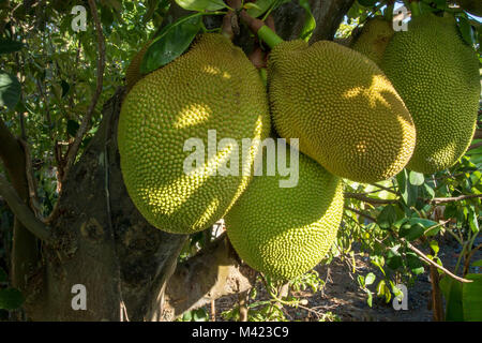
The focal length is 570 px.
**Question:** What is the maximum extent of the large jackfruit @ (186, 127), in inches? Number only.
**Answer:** 13.6

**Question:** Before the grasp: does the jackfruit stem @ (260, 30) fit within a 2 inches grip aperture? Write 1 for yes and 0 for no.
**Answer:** 1

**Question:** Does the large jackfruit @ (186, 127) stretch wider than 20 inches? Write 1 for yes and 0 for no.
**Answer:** 0

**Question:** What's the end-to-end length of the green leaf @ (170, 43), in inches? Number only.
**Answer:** 5.7

